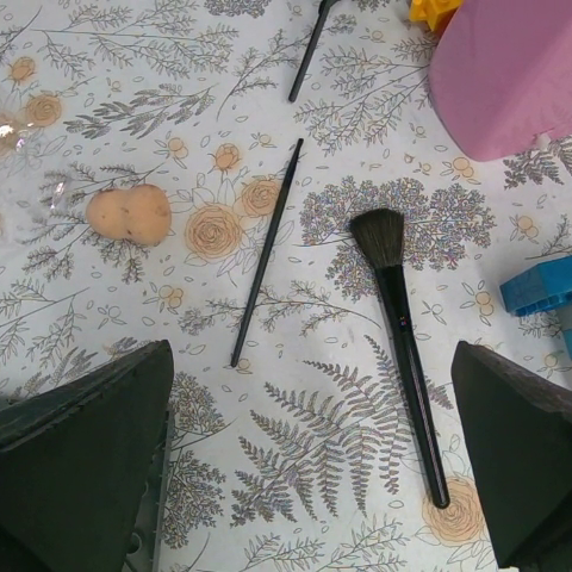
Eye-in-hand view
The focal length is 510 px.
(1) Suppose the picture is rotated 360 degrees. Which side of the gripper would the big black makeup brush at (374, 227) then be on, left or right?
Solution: right
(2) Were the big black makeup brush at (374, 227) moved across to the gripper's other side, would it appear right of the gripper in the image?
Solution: no
